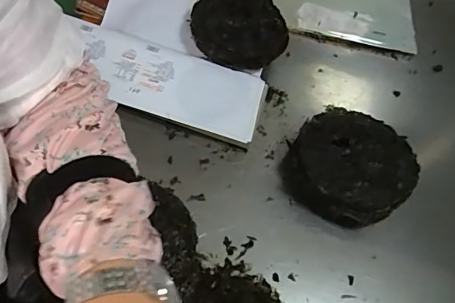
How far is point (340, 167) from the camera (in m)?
0.796
